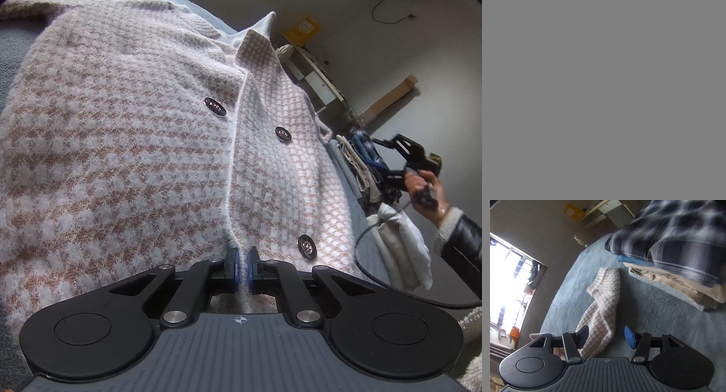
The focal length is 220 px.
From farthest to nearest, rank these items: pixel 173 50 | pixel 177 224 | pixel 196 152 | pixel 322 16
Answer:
pixel 322 16, pixel 173 50, pixel 196 152, pixel 177 224

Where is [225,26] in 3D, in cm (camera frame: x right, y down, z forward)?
(-6.0, -61.8, 64.3)

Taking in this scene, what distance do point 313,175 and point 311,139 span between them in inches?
2.44

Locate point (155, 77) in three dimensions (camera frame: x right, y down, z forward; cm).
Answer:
(-7.3, -10.2, 16.2)

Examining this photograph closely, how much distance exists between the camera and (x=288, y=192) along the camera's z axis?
215 mm

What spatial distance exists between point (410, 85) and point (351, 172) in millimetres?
1444

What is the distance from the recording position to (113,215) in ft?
0.317

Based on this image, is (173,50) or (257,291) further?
(173,50)

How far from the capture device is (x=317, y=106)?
4.606ft

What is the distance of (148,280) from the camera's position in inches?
3.22

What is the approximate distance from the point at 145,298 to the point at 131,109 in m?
0.120

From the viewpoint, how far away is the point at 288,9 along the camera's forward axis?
1.248 meters

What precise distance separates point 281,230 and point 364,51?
2129mm

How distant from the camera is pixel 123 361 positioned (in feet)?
0.125

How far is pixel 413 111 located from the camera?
133.3 centimetres

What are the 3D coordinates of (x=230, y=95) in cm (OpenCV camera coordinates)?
(-1.3, -12.1, 25.0)

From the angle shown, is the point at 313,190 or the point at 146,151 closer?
the point at 146,151

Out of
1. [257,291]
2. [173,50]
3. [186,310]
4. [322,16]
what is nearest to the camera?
[186,310]

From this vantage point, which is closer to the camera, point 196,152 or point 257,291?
point 257,291

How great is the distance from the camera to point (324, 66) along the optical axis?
5.451 feet

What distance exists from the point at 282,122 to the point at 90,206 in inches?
10.50

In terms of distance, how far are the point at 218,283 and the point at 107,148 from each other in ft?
0.300

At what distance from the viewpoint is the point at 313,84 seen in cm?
138.2
